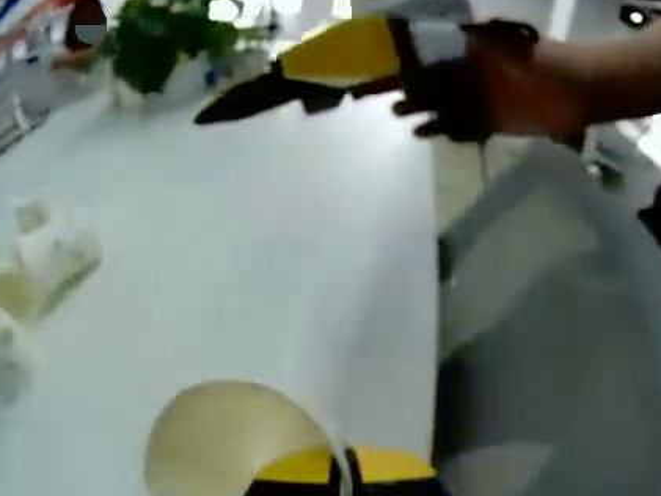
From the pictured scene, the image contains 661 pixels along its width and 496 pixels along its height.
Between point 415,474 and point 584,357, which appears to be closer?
point 415,474

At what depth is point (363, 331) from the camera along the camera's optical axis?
0.25m

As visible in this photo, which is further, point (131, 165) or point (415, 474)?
point (131, 165)

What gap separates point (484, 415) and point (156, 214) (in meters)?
0.39

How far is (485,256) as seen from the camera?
302 millimetres

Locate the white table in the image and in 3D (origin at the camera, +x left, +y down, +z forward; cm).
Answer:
(255,233), at (7.6, -1.6, 33.6)

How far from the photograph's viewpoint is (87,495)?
132 mm

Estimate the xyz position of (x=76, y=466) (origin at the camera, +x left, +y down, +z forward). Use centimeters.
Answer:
(18.3, 14.2, 14.5)

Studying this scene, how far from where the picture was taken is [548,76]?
15.8 cm

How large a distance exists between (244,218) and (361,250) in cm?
13.1

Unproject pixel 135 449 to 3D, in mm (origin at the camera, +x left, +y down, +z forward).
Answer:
(133, 128, 165)

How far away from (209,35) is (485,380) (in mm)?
781

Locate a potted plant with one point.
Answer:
(148, 41)

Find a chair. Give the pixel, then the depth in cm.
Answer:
[569, 390], 16.8 cm

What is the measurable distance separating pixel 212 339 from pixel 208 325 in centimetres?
1.4

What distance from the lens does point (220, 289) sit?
0.28 meters

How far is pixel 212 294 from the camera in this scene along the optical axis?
0.27 meters

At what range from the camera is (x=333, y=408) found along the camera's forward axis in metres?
0.20

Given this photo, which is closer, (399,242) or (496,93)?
(496,93)

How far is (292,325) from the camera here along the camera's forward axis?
0.25 m
